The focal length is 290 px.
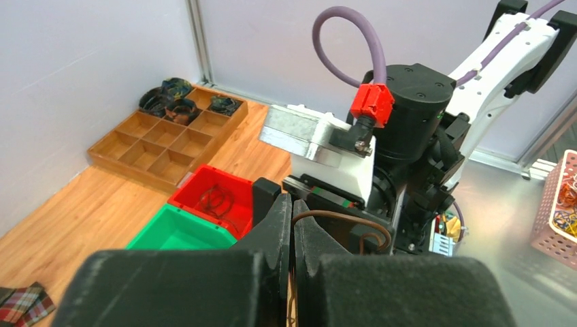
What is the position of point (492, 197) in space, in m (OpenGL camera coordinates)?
(0.494, -0.076, -0.721)

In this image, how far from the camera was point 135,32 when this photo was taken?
2.425 ft

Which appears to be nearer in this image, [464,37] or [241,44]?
[464,37]

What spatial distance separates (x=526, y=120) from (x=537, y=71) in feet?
1.44

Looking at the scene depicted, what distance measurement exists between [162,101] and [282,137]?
0.78 m

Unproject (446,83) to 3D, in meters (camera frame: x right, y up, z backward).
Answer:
(0.115, 0.063, -0.220)

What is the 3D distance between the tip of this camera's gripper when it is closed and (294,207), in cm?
2.0

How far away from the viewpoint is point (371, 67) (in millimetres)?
807

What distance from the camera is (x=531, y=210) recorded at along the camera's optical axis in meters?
0.70

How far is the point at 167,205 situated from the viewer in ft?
1.89

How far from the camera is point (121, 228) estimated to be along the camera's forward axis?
2.055ft

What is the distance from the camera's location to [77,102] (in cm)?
66.0

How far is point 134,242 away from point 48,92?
0.37 meters

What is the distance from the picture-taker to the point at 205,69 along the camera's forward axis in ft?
3.35

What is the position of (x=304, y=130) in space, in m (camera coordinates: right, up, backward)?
(0.006, 0.019, -0.155)

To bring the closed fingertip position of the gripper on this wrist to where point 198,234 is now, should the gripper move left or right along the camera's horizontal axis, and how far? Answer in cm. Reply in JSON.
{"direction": "left", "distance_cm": 19.1}

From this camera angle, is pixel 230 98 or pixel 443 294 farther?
pixel 230 98

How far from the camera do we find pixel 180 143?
76.8 centimetres

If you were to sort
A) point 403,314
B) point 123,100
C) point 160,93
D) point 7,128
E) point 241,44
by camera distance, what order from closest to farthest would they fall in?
point 403,314 → point 7,128 → point 123,100 → point 160,93 → point 241,44

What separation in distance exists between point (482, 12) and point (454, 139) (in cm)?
51.8

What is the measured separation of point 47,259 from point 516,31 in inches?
33.58

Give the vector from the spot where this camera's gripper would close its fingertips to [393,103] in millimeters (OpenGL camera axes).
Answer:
(69, 62, -52)

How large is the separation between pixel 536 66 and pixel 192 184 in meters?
0.61

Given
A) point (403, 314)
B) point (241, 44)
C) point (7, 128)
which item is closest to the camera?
point (403, 314)

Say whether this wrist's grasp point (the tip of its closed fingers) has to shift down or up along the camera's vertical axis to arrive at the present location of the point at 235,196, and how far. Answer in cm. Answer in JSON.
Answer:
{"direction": "down", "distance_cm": 4.9}

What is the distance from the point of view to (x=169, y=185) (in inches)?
26.38

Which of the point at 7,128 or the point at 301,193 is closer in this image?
the point at 301,193
